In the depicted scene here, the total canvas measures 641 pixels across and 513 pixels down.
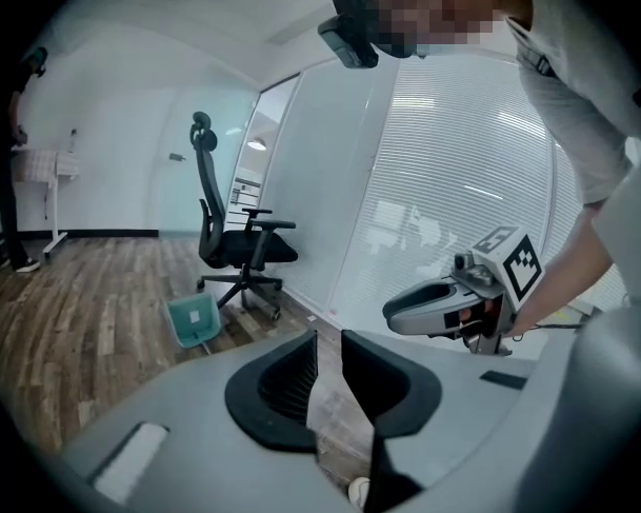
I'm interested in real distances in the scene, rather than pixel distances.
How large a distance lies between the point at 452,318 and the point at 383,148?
1.096 metres

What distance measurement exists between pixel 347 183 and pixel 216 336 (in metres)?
1.239

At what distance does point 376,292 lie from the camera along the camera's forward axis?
95.4 cm

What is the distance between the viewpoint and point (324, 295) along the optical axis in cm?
118.1

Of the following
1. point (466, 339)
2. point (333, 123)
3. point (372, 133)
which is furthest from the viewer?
point (333, 123)

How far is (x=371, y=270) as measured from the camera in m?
0.969

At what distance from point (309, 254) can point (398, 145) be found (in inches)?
38.68

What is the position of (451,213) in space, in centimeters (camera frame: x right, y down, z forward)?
(69.7, -23.1, 68.5)

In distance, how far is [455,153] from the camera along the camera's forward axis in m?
0.623

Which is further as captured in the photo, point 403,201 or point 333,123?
point 333,123

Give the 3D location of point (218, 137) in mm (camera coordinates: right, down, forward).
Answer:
(-1395, -1589, 1640)

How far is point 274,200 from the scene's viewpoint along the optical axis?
1.475 meters

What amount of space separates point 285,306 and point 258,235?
0.587 m

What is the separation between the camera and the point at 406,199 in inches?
32.17

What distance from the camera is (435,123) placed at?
652 millimetres

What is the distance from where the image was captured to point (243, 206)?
2610 millimetres

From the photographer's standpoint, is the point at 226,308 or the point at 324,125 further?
the point at 324,125

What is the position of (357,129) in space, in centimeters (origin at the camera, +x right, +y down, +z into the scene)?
(25.8, -92.6, 94.7)

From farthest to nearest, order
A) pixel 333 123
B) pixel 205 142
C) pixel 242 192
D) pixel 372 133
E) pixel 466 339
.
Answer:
1. pixel 242 192
2. pixel 333 123
3. pixel 372 133
4. pixel 205 142
5. pixel 466 339

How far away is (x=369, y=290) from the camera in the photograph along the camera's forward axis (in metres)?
0.977

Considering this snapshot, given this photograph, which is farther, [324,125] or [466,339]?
[324,125]

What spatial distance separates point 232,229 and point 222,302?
206.1 centimetres

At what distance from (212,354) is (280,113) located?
305.8 centimetres
